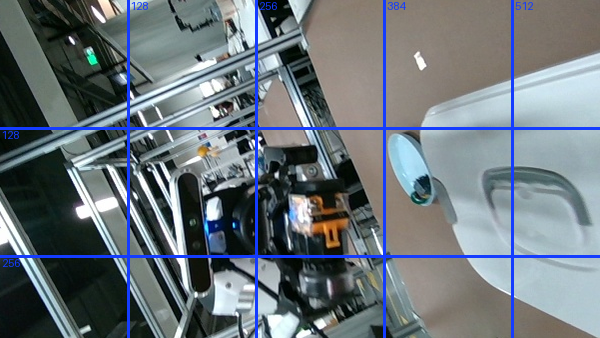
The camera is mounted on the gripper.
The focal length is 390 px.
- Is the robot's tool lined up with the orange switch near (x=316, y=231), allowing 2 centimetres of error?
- No.
